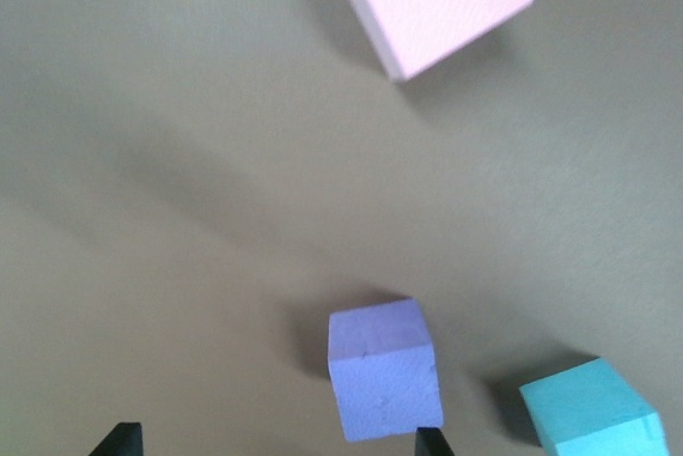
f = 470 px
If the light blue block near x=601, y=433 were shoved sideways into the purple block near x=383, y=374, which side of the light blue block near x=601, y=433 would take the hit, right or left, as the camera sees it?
left
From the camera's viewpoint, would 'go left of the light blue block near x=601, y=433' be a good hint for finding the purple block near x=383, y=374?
yes
